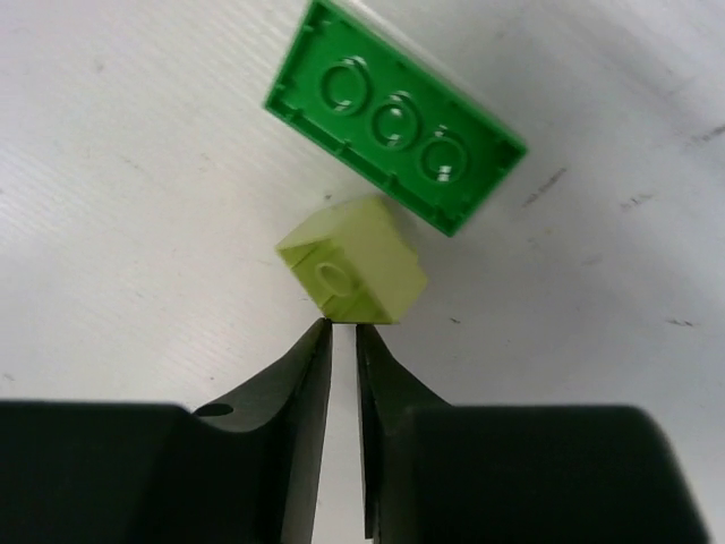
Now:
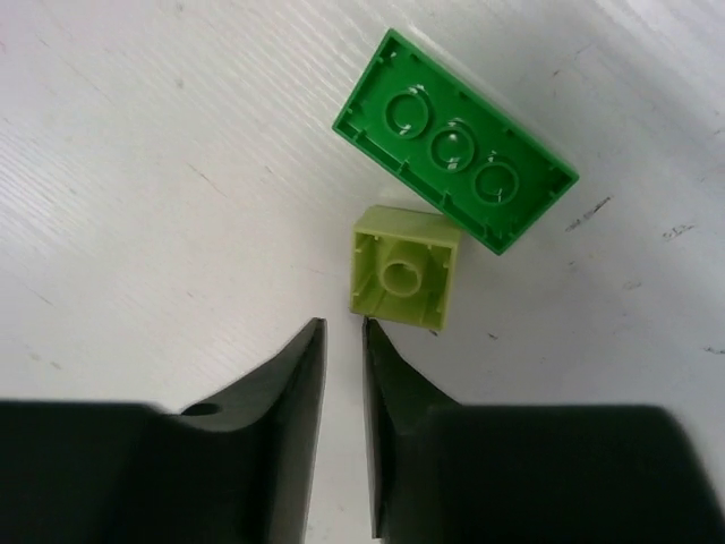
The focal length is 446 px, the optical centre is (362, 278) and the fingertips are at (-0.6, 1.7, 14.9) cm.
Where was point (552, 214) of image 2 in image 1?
[504, 190]
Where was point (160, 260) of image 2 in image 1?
[103, 260]
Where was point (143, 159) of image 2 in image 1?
[71, 152]
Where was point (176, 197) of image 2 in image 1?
[111, 192]
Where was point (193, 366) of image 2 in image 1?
[150, 369]
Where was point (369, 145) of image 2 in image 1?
[306, 124]
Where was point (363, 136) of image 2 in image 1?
[299, 115]
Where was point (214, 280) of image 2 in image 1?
[163, 278]
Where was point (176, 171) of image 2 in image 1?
[108, 164]
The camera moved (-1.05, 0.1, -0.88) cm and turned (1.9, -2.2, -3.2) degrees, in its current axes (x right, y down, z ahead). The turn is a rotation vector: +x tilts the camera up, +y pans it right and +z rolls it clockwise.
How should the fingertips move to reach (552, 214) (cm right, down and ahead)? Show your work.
Same point in image 1: (504, 190)
Lens distortion: small
Without the rotation = (504, 190) rotated by (-1.9, 2.2, 3.2) degrees = (527, 213)
Shift in x = 527 - 552 = -25 px
Pixels from centre = 527 - 362 = 165 px
Depth = (focal length × move right - pixels from centre × move ahead) / shift = (446 × (-1.05) - 165 × (-0.88)) / (-25) = (-468.3 - (-145.2)) / (-25) = -323.1 / (-25) = 12.9 cm
Right of the camera = (x - centre x) × depth / focal length = (552 - 362) × 12.9 / 446 = 5.5 cm
Down from the camera = (y - centre y) × depth / focal length = (214 - 278) × 12.9 / 446 = -1.9 cm
From the fingertips = (right, down, depth) - fingertips = (5.5, -1.9, 12.9) - (-0.6, 1.7, 14.9) = (6.1, -3.6, -2.0) cm
Between the fingers? no
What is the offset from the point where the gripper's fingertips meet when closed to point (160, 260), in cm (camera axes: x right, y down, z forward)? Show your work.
Same point in image 1: (103, 260)
Lens distortion: small
Without the rotation = (103, 260) rotated by (-1.9, 2.2, 3.2) degrees = (127, 261)
Shift in x = 127 - 160 = -33 px
Pixels from centre = 127 - 362 = -235 px
Depth = (focal length × move right - pixels from centre × move ahead) / shift = (446 × (-1.05) - (-235) × (-0.88)) / (-33) = (-468.3 - 206.8) / (-33) = -675.1 / (-33) = 20.5 cm
Right of the camera = (x - centre x) × depth / focal length = (160 - 362) × 20.5 / 446 = -9.3 cm
Down from the camera = (y - centre y) × depth / focal length = (260 - 278) × 20.5 / 446 = -0.8 cm
From the fingertips = (right, down, depth) - fingertips = (-9.3, -0.8, 20.5) - (-0.6, 1.7, 14.9) = (-8.7, -2.5, 5.6) cm
Between the fingers? no
